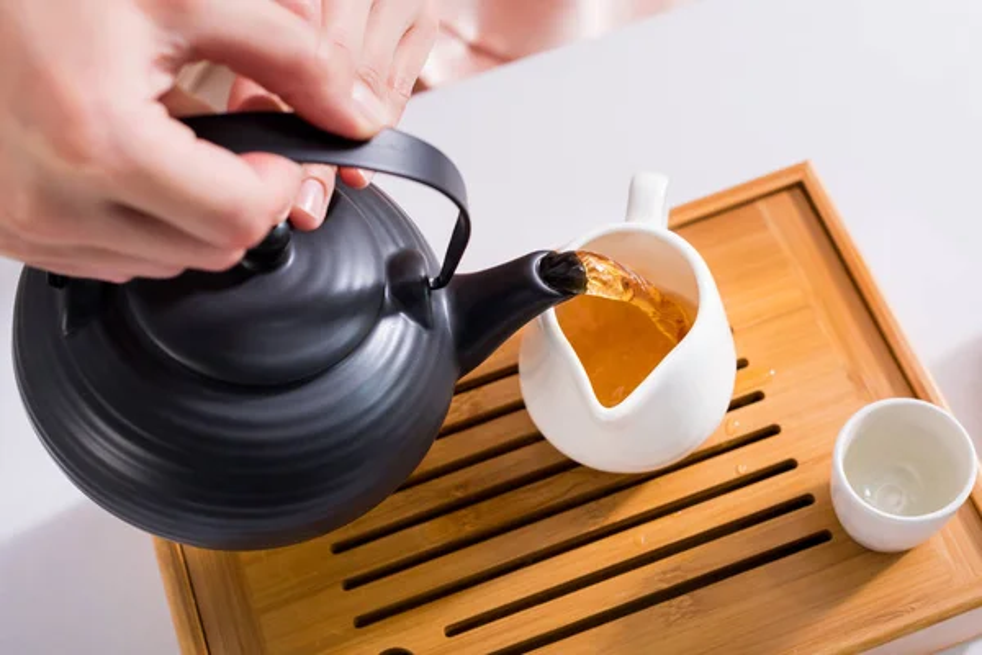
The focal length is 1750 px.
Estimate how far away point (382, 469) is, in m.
0.62
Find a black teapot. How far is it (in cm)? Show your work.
Location: (274, 354)
Endpoints: (53, 452), (573, 256)
Apparent size = √((573 - 53)² + (452 - 256)²) = 556 px
Real size ≈ 18.9 cm
Depth = focal length × real size / apparent size = 1750 × 18.9 / 556 = 59.5 cm
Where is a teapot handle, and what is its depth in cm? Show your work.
Location: (349, 158)
Endpoints: (185, 118), (467, 207)
Apparent size = √((467 - 185)² + (207 - 118)²) = 296 px
Real size ≈ 9.0 cm
Depth = focal length × real size / apparent size = 1750 × 9.0 / 296 = 53.2 cm
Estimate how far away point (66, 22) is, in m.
0.49
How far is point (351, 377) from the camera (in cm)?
59.8
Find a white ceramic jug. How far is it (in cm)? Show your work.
Location: (666, 387)
Endpoints: (608, 469), (666, 180)
Apparent size = √((666 - 608)² + (469 - 180)²) = 295 px
Real size ≈ 11.0 cm
Depth = focal length × real size / apparent size = 1750 × 11.0 / 295 = 65.3 cm
